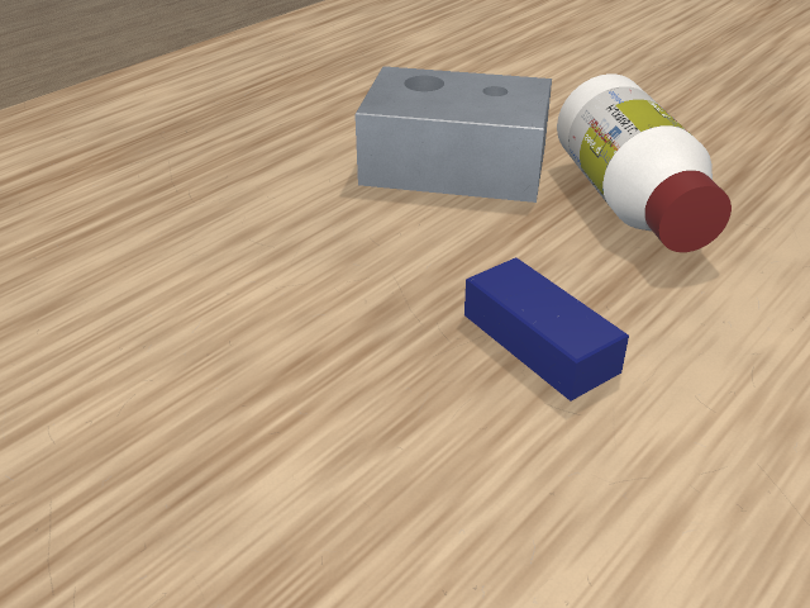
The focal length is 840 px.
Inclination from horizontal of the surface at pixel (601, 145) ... 63°
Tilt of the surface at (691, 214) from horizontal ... 90°
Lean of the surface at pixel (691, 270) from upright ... 90°
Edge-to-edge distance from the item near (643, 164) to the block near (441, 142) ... 5 mm
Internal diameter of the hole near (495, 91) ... 12 mm
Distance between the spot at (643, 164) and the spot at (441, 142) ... 89 mm
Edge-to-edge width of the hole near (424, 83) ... 19 mm
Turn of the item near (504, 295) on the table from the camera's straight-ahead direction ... 35°
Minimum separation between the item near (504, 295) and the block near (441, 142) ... 72 mm
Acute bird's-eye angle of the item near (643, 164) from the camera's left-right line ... 78°
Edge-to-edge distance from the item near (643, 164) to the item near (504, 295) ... 55 mm
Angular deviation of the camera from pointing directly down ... 53°
